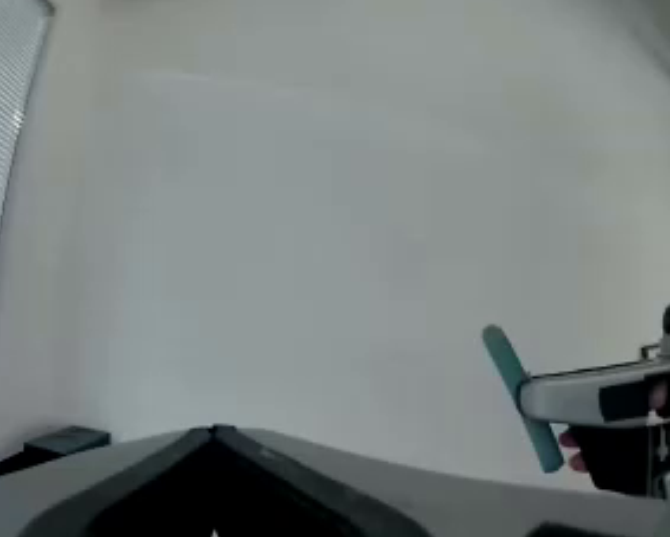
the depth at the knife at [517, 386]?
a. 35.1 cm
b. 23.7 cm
b. 23.7 cm
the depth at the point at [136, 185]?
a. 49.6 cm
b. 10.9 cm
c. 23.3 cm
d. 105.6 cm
d. 105.6 cm
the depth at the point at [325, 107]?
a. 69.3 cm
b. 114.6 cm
b. 114.6 cm
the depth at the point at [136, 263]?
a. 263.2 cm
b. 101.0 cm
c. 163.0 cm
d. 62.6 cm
b. 101.0 cm
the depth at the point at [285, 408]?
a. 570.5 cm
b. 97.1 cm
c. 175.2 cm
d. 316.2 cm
b. 97.1 cm
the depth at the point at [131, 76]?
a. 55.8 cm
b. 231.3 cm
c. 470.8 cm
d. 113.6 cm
d. 113.6 cm
